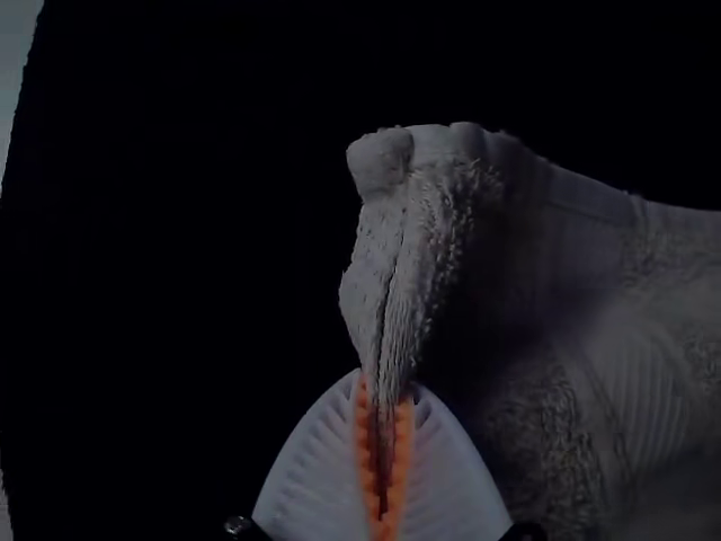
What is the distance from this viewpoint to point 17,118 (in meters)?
0.229

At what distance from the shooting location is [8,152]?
0.733 ft
